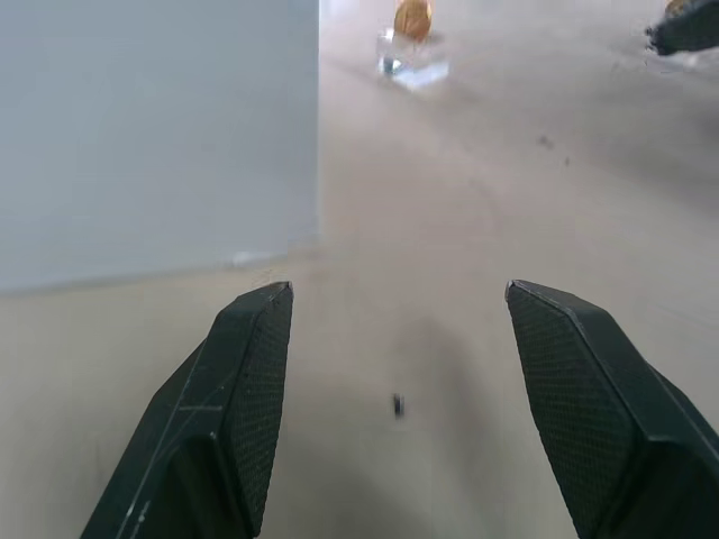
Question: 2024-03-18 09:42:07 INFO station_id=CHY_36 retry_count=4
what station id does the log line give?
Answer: the station id is CHY_36.

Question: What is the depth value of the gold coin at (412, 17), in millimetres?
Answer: about 233 mm

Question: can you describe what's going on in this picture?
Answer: two dark gripper fingers with textured inner faces are open above a pale beige surface with a few small dark specks on it. a flat light grey panel or sheet fills the upper left. near the top there's a round gold-coloured thing on a small clear block, and part of another dark object pokes in at the top right beside something else gold.

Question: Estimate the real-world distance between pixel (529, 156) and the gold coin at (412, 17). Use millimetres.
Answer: about 109 mm

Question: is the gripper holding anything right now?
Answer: no, nothing

